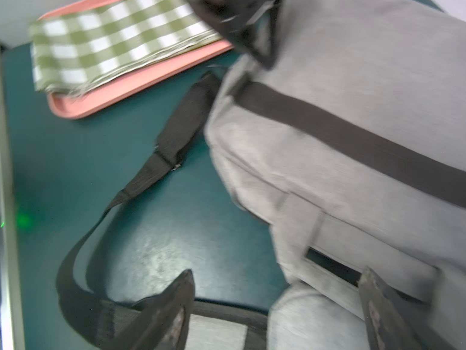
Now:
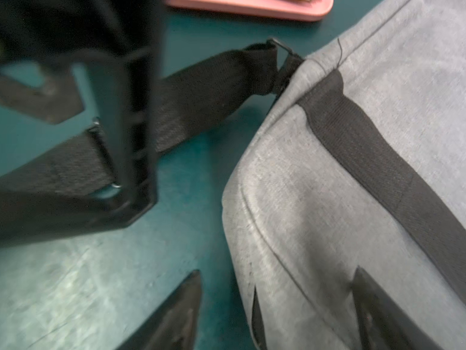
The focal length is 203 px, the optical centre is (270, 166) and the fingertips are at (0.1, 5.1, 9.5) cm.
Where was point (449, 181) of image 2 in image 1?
[325, 96]
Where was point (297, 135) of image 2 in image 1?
[230, 109]
